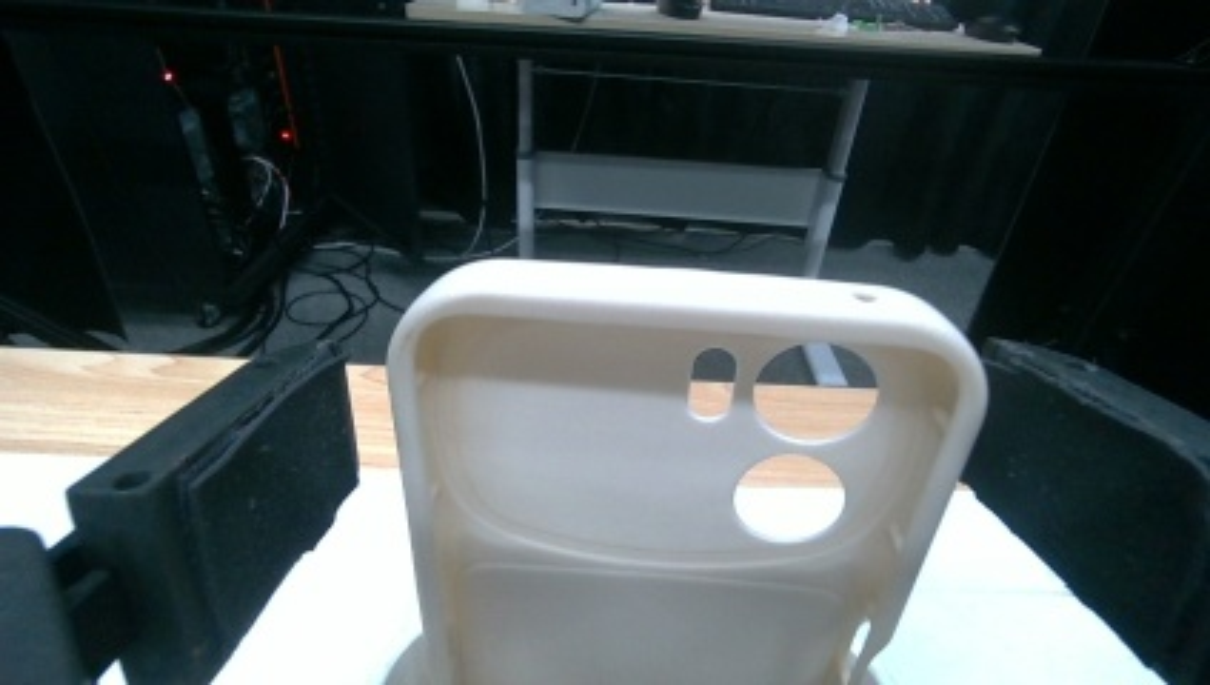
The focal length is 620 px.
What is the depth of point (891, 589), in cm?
9.8
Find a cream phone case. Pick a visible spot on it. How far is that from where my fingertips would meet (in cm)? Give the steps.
Where the fingertips would meet: pixel (651, 378), depth ≈ 11.2 cm
Cream phone case: pixel (686, 486), depth ≈ 10.2 cm
Forward = object depth - fingertip depth = 10.2 - 11.2 = -1.0 cm
Right of the fingertips ≈ 0.5 cm
Down from the fingertips ≈ 1.7 cm
Straight-line distance = √(forward² + right² + down²) = √((-1.0)² + 0.5² + 1.7²) = 2.0 cm
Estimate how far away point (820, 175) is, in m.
1.556
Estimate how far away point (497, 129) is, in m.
1.639
